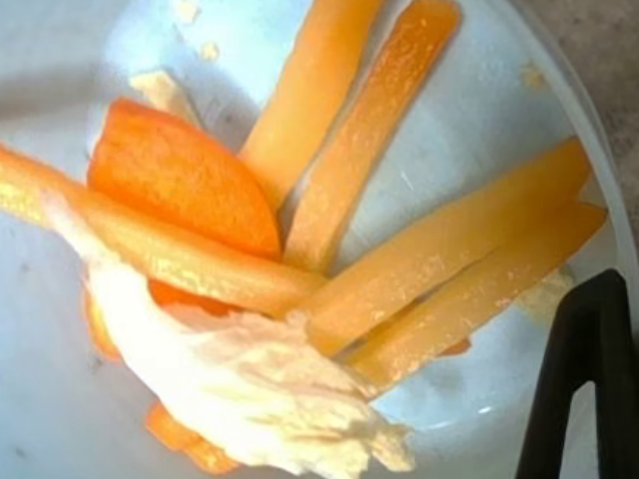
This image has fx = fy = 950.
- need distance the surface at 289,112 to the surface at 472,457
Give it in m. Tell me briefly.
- Close to 0.074 m.
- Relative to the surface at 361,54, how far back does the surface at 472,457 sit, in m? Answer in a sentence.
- I'd say 0.030 m.
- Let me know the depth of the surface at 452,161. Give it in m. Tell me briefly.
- 0.152 m, roughly.
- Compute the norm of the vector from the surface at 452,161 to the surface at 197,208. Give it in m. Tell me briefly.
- Roughly 0.040 m.
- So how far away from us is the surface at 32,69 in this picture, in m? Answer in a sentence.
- The depth is 0.169 m.
